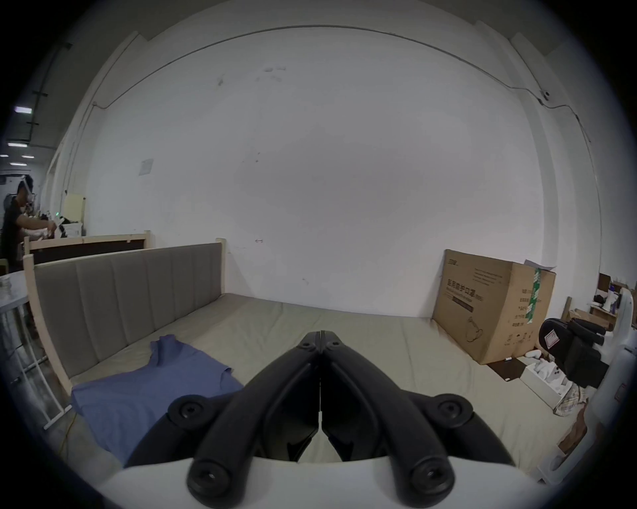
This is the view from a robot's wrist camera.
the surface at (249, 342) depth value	70.1 cm
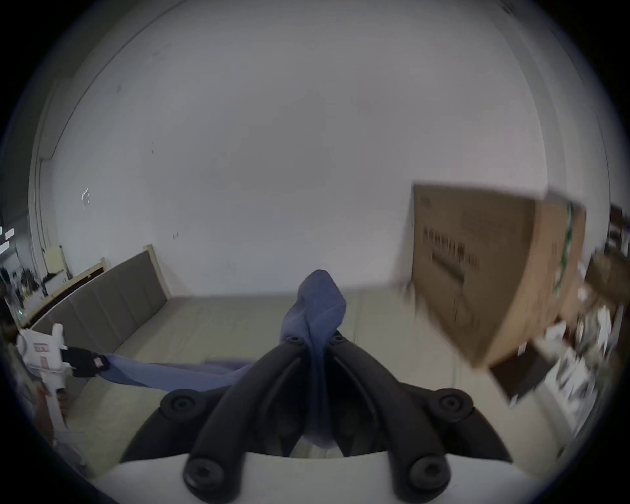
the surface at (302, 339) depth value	9.4 cm
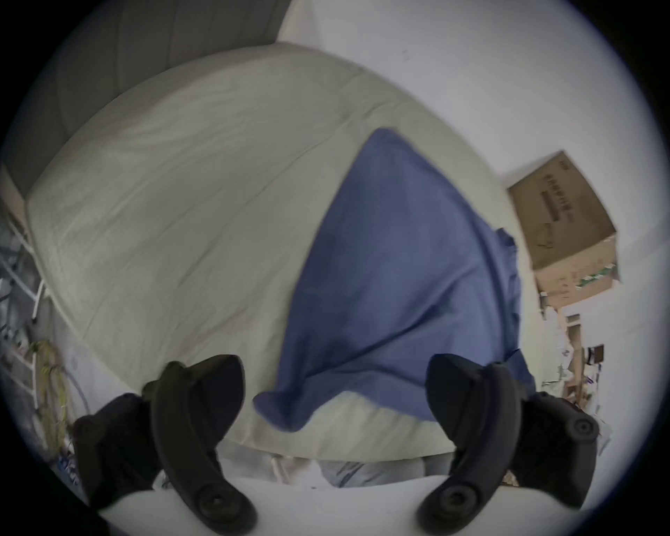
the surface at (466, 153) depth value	60.3 cm
